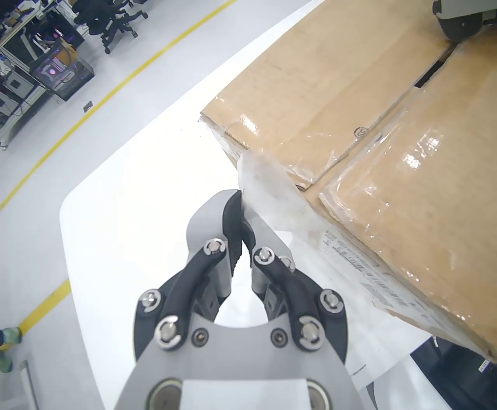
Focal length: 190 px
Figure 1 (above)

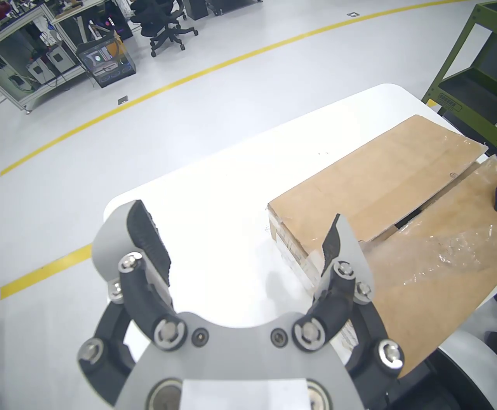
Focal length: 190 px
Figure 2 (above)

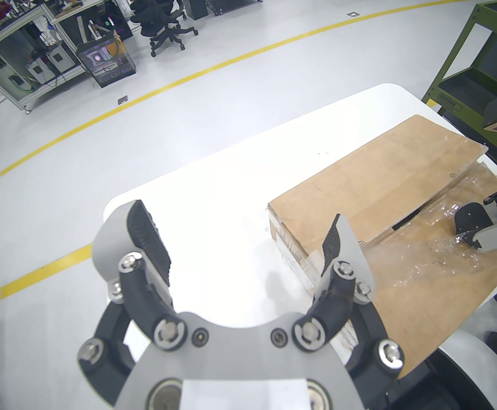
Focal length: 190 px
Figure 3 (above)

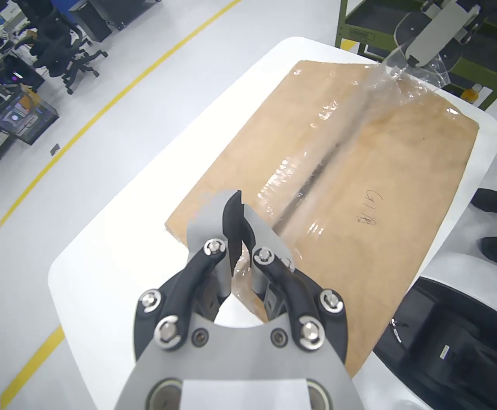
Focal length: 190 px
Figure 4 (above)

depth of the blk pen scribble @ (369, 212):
17 cm
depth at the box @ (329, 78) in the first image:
13 cm
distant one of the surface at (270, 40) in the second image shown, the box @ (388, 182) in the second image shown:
the surface at (270, 40) in the second image shown
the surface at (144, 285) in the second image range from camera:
7 cm
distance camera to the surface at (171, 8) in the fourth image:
229 cm
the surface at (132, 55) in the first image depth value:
186 cm
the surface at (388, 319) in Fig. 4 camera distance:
14 cm
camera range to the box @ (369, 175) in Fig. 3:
26 cm
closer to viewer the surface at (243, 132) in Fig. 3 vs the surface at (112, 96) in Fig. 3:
the surface at (243, 132) in Fig. 3
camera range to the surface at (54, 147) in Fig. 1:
173 cm
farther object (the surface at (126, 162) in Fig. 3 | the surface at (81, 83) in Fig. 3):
the surface at (81, 83) in Fig. 3
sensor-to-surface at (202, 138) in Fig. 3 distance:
148 cm
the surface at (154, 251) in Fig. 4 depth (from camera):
41 cm
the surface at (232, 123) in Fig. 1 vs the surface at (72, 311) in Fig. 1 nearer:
the surface at (232, 123) in Fig. 1
